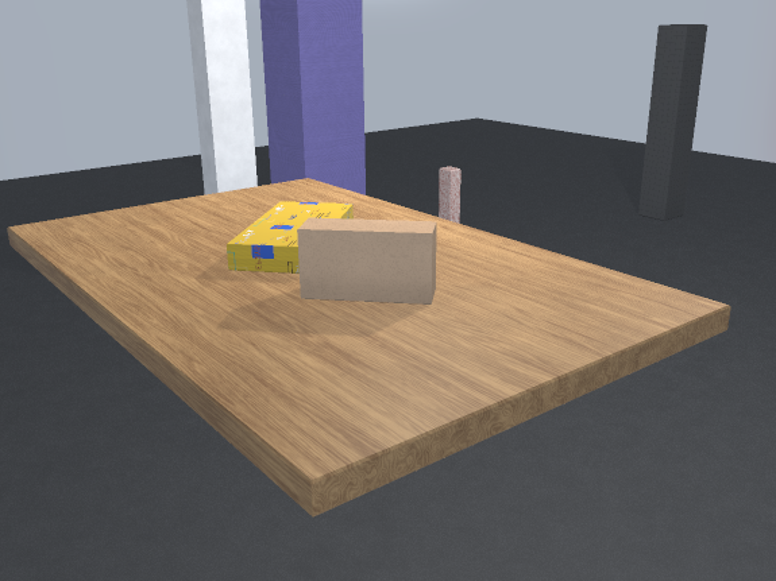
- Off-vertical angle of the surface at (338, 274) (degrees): 0
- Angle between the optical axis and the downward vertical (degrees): 70
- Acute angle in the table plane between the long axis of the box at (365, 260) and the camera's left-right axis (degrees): 9
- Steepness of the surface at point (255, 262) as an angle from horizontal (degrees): 90
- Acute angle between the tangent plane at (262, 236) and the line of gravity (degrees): 90
